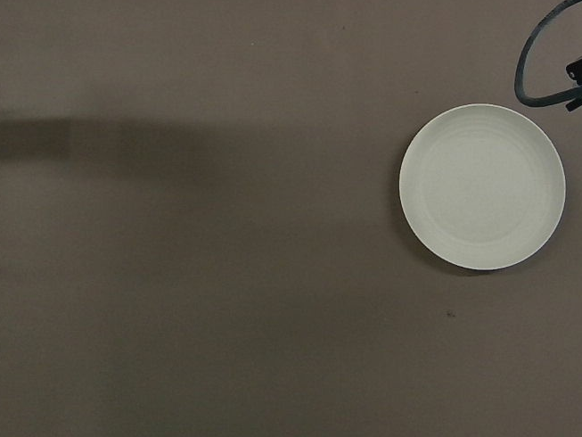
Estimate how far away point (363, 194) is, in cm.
85.0
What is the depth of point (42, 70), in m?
0.874
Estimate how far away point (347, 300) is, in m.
0.839
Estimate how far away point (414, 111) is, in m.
0.869
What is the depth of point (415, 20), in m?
0.883
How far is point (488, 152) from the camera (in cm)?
85.2
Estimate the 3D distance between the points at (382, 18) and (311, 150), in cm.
21.8
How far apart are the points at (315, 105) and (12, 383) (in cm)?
55.4
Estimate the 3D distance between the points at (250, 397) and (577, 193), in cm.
52.6
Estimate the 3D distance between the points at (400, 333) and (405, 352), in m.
0.027
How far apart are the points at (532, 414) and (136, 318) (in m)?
0.550
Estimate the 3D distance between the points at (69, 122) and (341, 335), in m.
0.480
